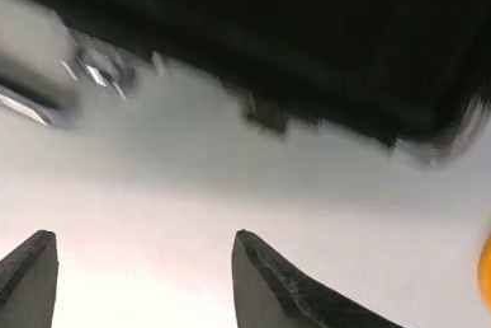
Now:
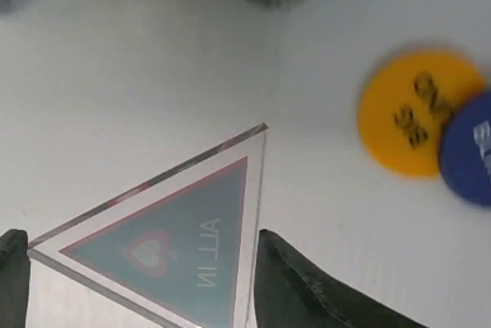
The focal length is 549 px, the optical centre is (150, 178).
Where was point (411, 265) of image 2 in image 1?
out of view
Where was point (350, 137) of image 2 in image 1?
[468, 287]
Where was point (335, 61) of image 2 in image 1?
[458, 202]
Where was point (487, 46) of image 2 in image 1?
out of view
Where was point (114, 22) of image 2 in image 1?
[197, 143]
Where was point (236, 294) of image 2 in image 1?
out of view
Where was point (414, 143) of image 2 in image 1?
out of view
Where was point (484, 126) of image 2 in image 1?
out of view
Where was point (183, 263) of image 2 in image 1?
out of view
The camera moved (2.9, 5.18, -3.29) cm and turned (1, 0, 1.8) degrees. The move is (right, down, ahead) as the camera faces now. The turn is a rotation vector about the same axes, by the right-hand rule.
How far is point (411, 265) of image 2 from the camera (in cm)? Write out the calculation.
Same point in image 1: out of view, so can't triangulate
Depth ≈ 22.0 cm
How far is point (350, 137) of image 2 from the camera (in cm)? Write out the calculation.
Same point in image 1: (468, 287)
Lens distortion: small
Corrected for the turn = (468, 287) rotated by (-1, 0, -1.8) degrees = (473, 287)
Shift in y = 287 - 137 = 150 px
Pixels from centre = 287 - 178 = 109 px
Depth = (focal length · move down - pixels from centre · move ahead) / shift = (549 · 5.18 - 109 · (-3.29)) / 150 = (2843.82 - (-358.61)) / 150 = 3202.43 / 150 = 21.3 cm
